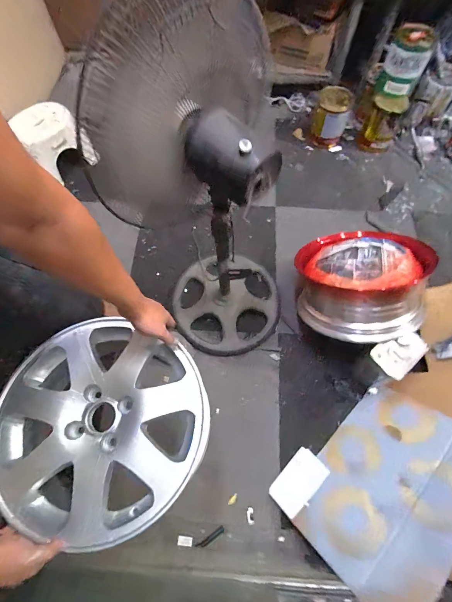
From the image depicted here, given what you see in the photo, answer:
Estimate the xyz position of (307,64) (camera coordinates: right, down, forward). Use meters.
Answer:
(0.404, -1.177, 1.471)

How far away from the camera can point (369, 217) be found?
1340 mm

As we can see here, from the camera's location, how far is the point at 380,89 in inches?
55.90

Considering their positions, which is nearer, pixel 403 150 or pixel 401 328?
pixel 401 328

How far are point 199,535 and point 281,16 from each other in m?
2.13

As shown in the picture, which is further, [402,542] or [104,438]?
[402,542]

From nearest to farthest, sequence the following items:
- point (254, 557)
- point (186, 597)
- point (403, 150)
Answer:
point (186, 597) → point (254, 557) → point (403, 150)

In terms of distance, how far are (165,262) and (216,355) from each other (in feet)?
1.49

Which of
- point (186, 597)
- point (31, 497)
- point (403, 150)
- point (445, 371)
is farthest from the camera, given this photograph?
point (403, 150)

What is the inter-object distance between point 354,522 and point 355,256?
2.405 ft

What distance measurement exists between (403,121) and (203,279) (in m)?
1.28

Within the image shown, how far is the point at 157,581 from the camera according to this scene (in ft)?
2.20

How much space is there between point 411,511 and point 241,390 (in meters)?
0.55

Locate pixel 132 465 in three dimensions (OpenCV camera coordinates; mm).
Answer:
(-171, 301, 540)

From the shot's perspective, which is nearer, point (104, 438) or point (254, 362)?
point (104, 438)

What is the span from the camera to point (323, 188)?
5.577 feet

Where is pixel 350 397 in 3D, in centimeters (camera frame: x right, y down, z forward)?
(43.0, 33.5, 102.6)

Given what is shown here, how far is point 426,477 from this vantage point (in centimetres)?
80.2

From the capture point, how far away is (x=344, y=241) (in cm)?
104.8

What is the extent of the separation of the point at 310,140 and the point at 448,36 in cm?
85.1

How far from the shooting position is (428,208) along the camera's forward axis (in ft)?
4.51

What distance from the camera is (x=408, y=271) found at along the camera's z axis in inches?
33.43

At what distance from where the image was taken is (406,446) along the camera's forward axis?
87.2 centimetres
